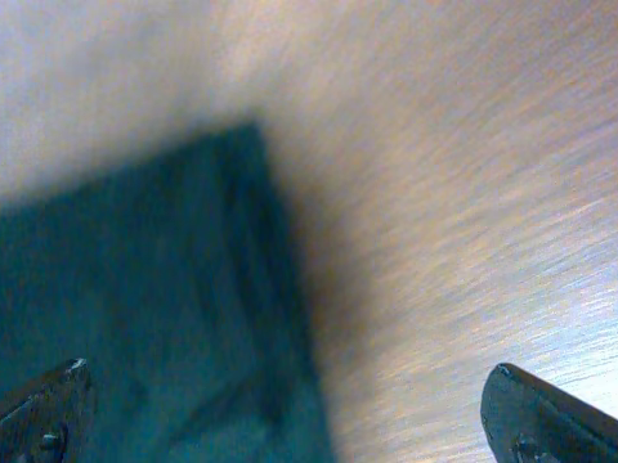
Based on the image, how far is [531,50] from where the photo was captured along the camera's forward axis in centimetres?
14.5

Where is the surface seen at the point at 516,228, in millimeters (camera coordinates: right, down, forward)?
(69, -1, 142)

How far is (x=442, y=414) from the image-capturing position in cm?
14.3

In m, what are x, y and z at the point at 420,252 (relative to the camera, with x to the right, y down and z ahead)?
(0.039, 0.007, 0.149)

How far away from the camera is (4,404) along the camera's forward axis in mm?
67

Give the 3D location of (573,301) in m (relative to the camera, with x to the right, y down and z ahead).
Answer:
(0.084, 0.022, 0.136)

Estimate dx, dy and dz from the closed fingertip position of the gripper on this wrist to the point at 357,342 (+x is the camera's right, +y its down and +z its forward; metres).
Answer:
(0.022, 0.006, 0.057)

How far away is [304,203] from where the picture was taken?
0.162m

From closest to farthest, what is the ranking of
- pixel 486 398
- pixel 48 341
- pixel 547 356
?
pixel 486 398 → pixel 547 356 → pixel 48 341

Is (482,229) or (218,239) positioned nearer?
(482,229)

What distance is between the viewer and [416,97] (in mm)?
154

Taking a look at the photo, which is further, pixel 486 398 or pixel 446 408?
pixel 446 408

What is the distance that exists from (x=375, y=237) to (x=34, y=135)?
177mm

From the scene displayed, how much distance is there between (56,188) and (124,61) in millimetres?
69

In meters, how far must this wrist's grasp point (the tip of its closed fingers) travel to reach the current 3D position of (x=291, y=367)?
0.065

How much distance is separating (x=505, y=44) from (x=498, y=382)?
0.380 feet

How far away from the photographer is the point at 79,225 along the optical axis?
19.0 cm

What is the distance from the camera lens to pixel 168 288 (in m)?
0.175

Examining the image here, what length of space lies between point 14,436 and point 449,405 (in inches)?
4.94

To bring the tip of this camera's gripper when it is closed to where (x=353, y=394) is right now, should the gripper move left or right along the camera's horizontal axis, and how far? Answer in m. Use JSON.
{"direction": "right", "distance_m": 0.021}

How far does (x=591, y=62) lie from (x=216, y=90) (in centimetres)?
13.7

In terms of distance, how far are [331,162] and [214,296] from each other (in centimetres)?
7.1

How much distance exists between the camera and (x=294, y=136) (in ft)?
0.543

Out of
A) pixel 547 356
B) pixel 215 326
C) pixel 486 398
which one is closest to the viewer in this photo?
pixel 486 398

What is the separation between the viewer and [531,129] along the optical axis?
14.3 centimetres

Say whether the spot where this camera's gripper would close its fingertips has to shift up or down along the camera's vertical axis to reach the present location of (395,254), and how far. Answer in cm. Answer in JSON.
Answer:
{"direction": "up", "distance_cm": 2.6}

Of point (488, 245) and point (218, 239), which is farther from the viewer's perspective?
point (218, 239)
